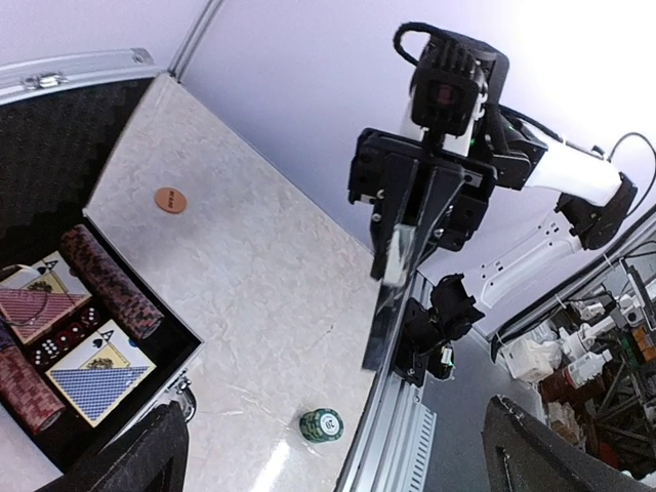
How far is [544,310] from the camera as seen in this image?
2.390 feet

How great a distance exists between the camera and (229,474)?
0.303m

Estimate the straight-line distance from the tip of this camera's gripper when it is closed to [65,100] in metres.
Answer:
0.258

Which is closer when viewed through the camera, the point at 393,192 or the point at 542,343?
the point at 393,192

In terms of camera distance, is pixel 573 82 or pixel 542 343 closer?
pixel 573 82

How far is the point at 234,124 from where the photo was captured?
2.597 feet

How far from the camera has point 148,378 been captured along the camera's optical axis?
29.5 centimetres

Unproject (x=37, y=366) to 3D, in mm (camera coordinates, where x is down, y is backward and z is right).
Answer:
(104, -231, -254)

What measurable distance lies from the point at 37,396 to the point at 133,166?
0.369 metres

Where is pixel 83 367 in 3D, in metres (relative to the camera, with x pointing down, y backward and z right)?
(0.107, -0.258, -0.218)

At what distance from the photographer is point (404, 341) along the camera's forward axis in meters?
0.603

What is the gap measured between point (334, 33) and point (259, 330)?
569mm

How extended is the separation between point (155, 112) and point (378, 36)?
44.6 centimetres

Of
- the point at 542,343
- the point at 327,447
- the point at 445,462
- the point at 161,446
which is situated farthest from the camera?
the point at 542,343

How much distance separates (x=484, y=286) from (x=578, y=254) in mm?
311

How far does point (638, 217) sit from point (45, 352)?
0.994m

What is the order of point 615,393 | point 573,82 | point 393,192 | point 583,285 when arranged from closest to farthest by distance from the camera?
point 393,192 < point 573,82 < point 583,285 < point 615,393

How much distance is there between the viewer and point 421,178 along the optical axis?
0.220 meters

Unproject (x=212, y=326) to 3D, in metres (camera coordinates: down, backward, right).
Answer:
(0.094, -0.408, -0.138)

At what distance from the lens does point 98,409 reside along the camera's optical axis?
246 millimetres

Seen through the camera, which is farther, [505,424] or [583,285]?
[583,285]

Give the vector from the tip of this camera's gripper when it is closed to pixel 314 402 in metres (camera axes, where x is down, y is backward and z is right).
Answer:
(0.144, -0.331, -0.020)

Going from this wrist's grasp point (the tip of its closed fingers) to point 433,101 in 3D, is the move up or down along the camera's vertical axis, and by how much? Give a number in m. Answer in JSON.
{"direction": "up", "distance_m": 0.130}

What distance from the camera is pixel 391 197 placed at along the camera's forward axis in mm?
210

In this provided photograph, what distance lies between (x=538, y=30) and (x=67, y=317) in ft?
2.687

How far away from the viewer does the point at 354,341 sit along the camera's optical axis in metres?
0.542

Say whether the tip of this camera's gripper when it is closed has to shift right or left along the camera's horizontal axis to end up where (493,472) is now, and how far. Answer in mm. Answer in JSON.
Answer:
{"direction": "right", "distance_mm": 45}
